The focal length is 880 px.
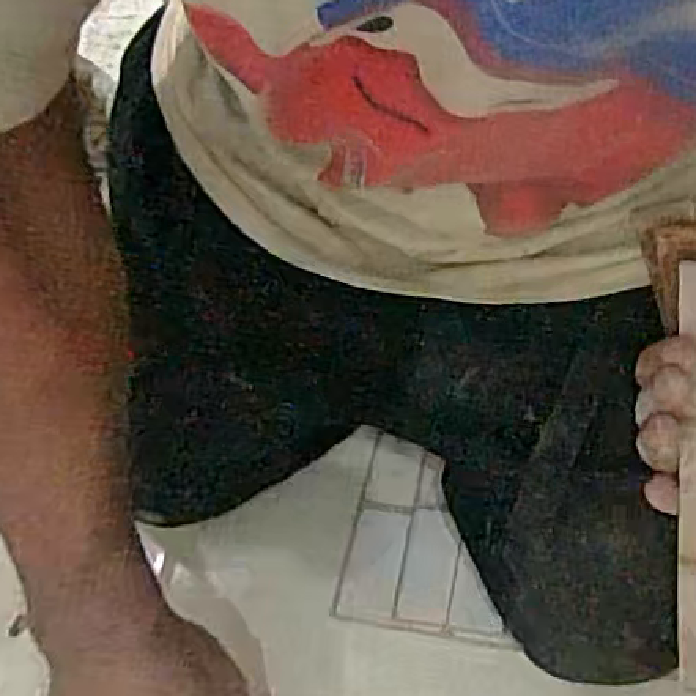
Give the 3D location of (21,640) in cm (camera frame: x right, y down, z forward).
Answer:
(-22.0, 20.2, 70.0)

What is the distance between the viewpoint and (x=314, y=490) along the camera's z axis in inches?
27.77

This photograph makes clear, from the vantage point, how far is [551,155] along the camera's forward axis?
34.7 centimetres

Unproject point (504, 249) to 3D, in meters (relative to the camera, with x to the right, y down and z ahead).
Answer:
(0.090, -0.056, 0.481)

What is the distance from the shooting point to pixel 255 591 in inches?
26.42

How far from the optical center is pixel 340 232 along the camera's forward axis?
1.701 ft

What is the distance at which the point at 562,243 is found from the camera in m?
0.456

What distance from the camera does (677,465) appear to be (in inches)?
17.05

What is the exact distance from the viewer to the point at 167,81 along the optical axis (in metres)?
0.524

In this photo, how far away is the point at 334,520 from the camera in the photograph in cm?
69.3

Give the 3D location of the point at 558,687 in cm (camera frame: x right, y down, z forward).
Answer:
(15.0, 23.2, 61.4)

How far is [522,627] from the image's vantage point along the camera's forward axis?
0.554 m
